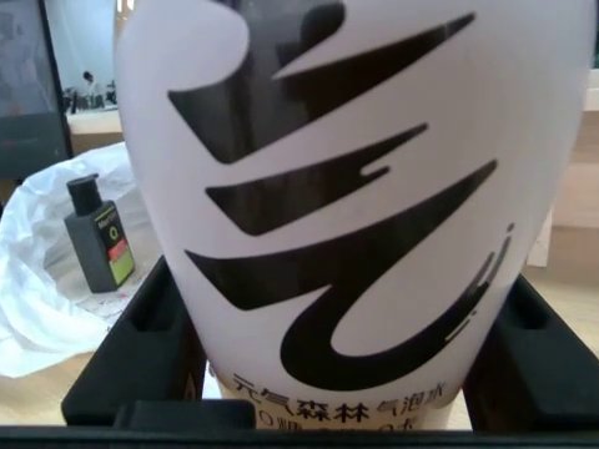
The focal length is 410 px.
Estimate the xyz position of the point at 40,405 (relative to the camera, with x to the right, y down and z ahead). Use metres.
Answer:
(-0.219, 0.154, 0.343)

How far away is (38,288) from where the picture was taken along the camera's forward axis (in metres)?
0.450

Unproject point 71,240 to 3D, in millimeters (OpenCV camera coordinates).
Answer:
(-270, 19, 482)

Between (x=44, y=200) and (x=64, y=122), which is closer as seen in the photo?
(x=44, y=200)

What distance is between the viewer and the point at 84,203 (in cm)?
48.3

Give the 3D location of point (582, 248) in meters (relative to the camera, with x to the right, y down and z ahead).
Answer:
(0.312, 0.027, 0.451)

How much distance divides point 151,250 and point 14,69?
0.424 meters

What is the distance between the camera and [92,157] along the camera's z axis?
54.0cm

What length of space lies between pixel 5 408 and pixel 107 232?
219 mm

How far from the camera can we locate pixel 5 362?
1.188ft

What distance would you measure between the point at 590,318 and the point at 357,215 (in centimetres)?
39.4

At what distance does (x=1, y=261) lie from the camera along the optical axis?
1.441 feet

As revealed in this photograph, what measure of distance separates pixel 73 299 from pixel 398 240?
532 mm

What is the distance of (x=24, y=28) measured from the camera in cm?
67.4

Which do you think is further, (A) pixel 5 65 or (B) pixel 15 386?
(A) pixel 5 65

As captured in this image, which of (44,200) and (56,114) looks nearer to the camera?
(44,200)

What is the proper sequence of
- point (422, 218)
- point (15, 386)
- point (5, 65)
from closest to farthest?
point (422, 218) < point (15, 386) < point (5, 65)

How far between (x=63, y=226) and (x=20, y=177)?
29.2 centimetres

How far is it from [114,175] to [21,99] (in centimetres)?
31.8

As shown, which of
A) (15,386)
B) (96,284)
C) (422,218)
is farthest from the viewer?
(96,284)

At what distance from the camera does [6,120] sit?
712 millimetres

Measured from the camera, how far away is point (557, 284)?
0.401m

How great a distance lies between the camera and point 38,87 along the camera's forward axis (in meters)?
0.692
